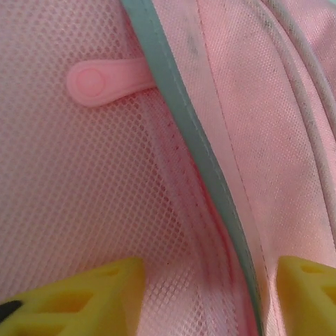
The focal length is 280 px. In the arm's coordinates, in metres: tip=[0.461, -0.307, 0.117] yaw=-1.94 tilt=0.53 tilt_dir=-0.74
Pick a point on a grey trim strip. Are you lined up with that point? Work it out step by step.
Grey trim strip: pixel (205, 175)
Where the gripper would land: (210, 270)
Error right in the image ≈ -0.004 m
Error up in the image ≈ 0.033 m
Image right, in the arm's axes = (cos(yaw), sin(yaw)) = (cos(-1.94), sin(-1.94)) = (-0.361, -0.933)
Image up, in the arm's axes = (-sin(yaw), cos(yaw)) = (0.933, -0.361)
Move = error right · image right + error up · image up = -0.004 · (-0.361, -0.933) + 0.033 · (0.933, -0.361) = (0.032, -0.008) m
Goal = tip + move = (0.461, -0.307) + (0.032, -0.008) = (0.493, -0.315) m
Length of the move = √(0.032² + (-0.008)²) = 0.033 m
Lined up (within 0.02 m)? 0.033 ≥ 0.02, so no
